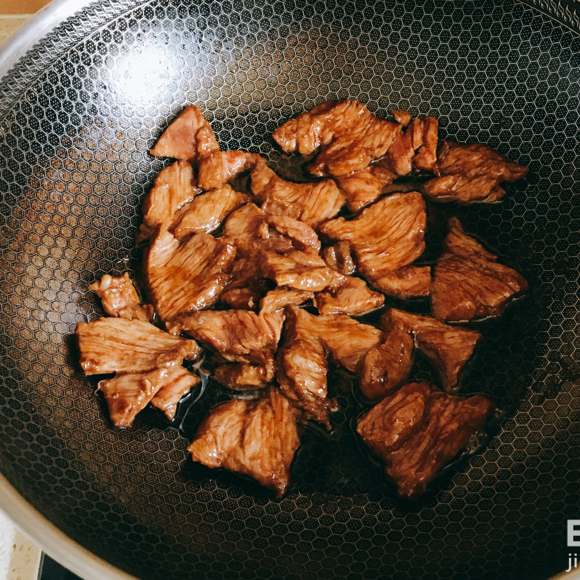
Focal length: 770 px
How far away does the spot at 574,282 sit from the point where this was shot, in cm? Digits only.

32.9

I'm trying to tell which is farther from the camera, the spot at 45,375 or the spot at 476,99.

spot at 476,99

What is the distance between the camera and the browned beef piece at 422,433, in cm? Digits only.

29.8

In this picture, how far from the camera is the spot at 31,36, in cm? Digits only.

31.5

